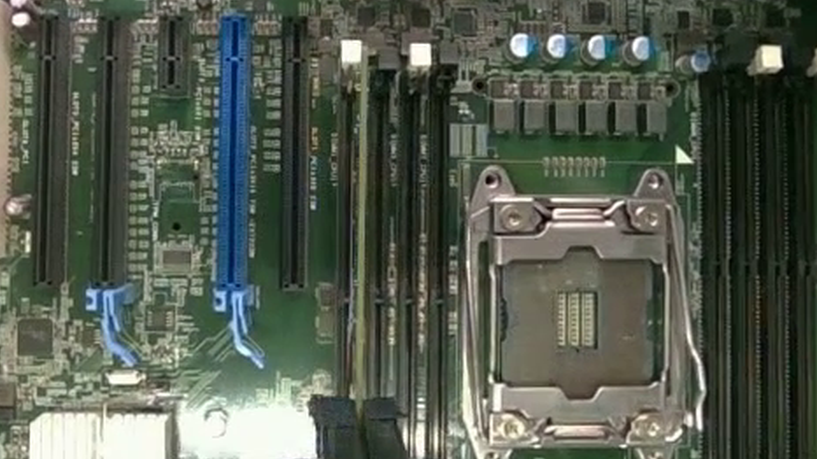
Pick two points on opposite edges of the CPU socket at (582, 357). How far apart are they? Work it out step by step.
Actual size ~ 8.3 cm
Edge pixels: (582, 197), (582, 445)
Size in the image = 445 - 197 = 248 px
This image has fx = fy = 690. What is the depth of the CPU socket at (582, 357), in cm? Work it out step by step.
Distance from the camera = focal length * actual size / size in the image = 690 * 8.3 / 248 = 23.1 cm
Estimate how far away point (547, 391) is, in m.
0.228
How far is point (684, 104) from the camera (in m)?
0.237
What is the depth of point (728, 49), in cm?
22.3
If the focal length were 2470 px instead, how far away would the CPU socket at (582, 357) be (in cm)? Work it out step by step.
Distance from the camera = focal length * actual size / size in the image = 2470 * 8.3 / 248 = 82.7 cm
